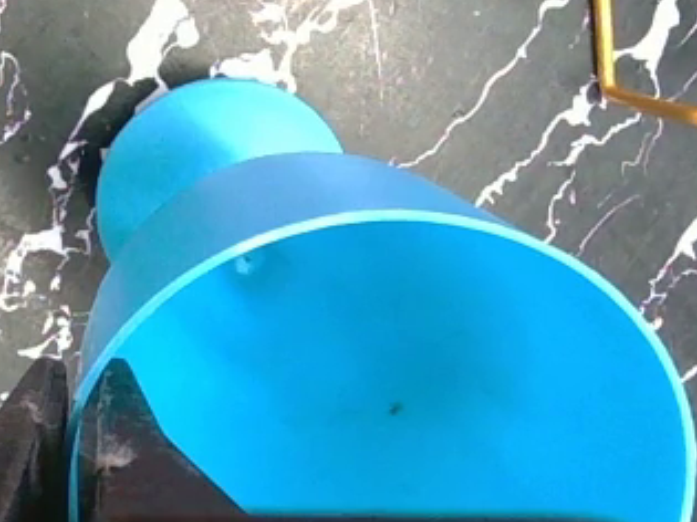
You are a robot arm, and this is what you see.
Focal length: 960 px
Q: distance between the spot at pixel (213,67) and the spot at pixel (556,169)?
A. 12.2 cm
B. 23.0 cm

A

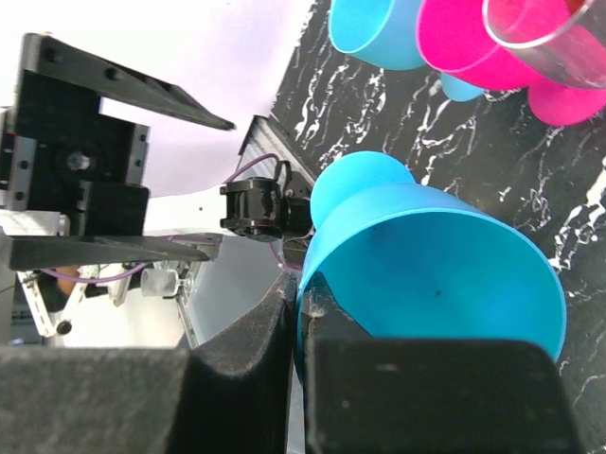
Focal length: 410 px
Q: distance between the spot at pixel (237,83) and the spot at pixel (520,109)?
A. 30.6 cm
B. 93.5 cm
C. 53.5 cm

C

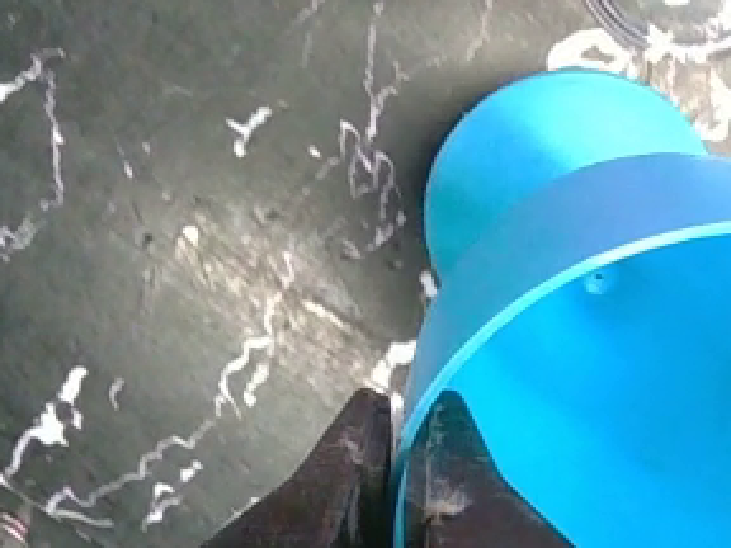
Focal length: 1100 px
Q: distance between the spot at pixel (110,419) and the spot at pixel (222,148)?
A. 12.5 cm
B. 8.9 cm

B

